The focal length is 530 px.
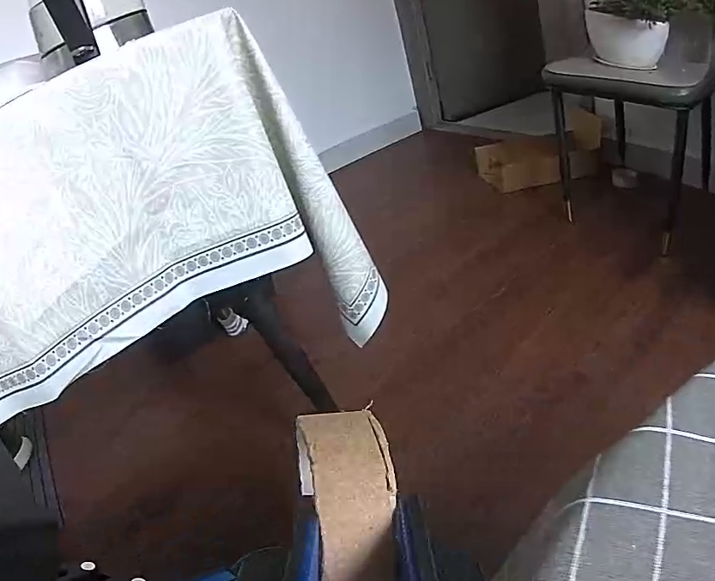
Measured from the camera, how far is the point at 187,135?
0.492 meters

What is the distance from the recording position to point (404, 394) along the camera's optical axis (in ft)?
3.232

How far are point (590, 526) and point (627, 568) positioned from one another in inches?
0.91

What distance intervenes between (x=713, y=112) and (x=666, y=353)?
857 mm

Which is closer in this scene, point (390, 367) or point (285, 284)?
point (390, 367)

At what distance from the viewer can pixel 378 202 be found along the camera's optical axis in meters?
1.756

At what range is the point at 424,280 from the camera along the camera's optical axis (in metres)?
1.294

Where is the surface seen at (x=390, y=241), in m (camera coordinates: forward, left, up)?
(1.503, -0.092, 0.140)

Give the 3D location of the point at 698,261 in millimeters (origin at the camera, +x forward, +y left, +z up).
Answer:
(1118, -843, 104)

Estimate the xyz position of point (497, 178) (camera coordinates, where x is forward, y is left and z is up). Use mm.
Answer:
(1633, -444, 370)

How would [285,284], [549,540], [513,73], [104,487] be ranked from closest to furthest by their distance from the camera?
1. [549,540]
2. [104,487]
3. [285,284]
4. [513,73]

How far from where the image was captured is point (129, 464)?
98.8 cm

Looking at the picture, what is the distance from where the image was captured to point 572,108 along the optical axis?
1790 millimetres

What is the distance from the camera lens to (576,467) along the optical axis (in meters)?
0.753

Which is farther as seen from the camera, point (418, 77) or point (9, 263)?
point (418, 77)

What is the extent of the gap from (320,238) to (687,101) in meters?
0.936

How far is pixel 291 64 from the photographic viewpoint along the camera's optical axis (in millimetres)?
1868

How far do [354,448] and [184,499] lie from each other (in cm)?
90.0

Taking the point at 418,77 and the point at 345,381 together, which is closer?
the point at 345,381

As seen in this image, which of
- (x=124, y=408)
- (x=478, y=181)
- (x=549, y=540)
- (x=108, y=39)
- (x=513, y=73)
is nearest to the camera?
(x=549, y=540)

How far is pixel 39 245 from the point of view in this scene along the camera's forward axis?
1.420 feet

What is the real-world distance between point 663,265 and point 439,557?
1.277 metres

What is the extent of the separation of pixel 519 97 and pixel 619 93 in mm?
1594
